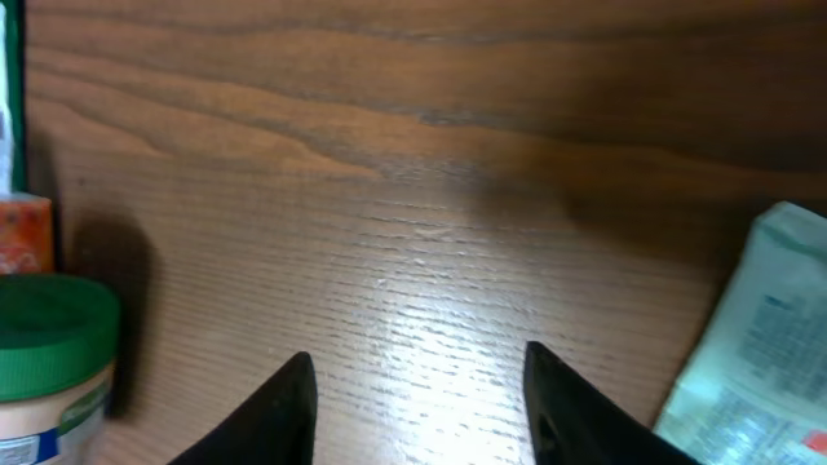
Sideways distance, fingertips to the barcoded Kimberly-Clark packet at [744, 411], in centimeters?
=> 9.1 centimeters to the right.
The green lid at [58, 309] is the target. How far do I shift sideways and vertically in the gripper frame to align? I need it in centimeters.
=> 15.7 centimeters to the left, 3.7 centimeters down.
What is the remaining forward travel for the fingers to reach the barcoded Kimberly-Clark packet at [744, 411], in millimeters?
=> 11 millimeters.
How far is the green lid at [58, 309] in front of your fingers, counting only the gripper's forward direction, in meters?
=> 0.081 meters.
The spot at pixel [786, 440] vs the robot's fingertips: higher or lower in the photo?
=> Lower.
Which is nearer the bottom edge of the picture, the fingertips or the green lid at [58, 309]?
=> The fingertips.
